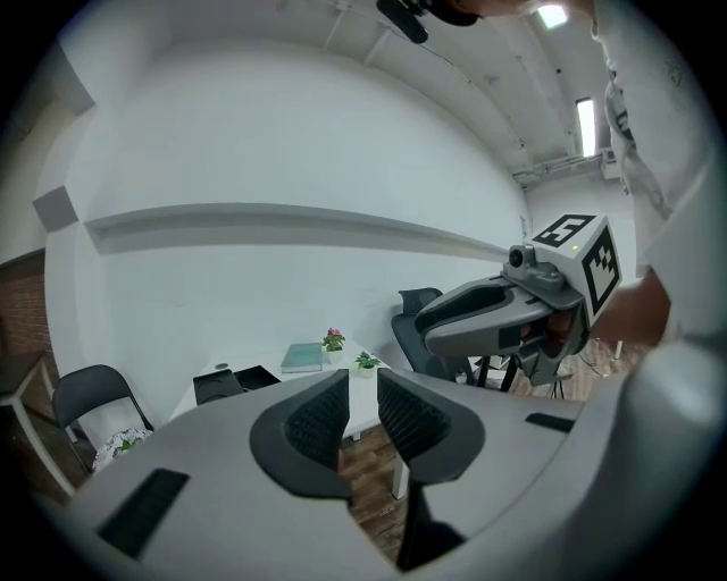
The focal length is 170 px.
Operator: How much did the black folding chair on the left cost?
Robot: Can't tell from the photo.
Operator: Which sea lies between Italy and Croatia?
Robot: The Adriatic Sea lies between Italy and Croatia.
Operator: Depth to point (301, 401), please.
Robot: 67 millimeters
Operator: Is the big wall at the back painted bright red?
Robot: No, it's white.
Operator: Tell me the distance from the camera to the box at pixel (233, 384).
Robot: 406 millimeters
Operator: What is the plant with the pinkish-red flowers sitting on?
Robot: A white table.
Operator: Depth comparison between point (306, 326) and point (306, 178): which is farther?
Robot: point (306, 326)
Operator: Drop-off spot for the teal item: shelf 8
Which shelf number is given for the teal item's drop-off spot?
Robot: Shelf 8.
